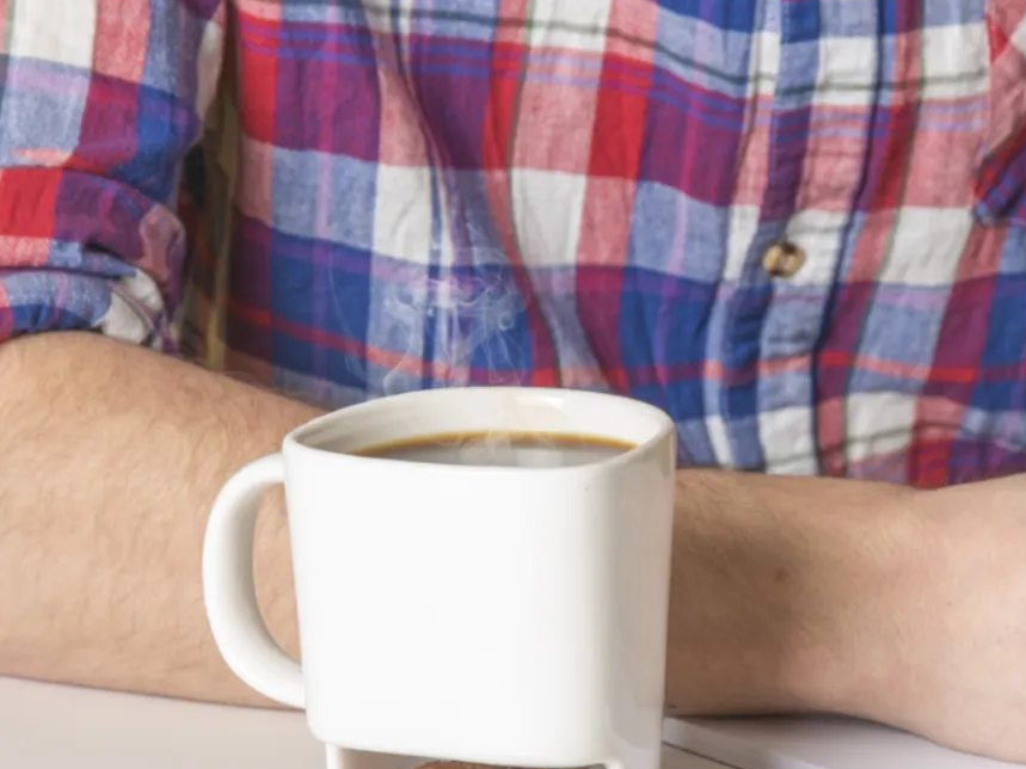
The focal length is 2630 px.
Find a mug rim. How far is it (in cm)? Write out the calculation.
Location: (496, 393)
Endpoints: (284, 436), (671, 422)
Size in the image = √((671 - 284)² + (436 - 422)²) = 387 px
Actual size ≈ 9.4 cm
Distance = focal length · actual size / size in the image = 2630 · 9.4 / 387 = 63.9 cm
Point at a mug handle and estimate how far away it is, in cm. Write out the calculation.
Location: (241, 585)
Endpoints: (232, 475), (258, 693)
Size in the image = √((258 - 232)² + (693 - 475)²) = 220 px
Actual size ≈ 5.4 cm
Distance = focal length · actual size / size in the image = 2630 · 5.4 / 220 = 64.6 cm
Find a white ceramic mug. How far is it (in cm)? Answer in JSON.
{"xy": [465, 610], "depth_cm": 60.3}
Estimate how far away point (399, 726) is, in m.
0.62
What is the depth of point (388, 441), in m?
0.66
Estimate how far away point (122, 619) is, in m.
0.76
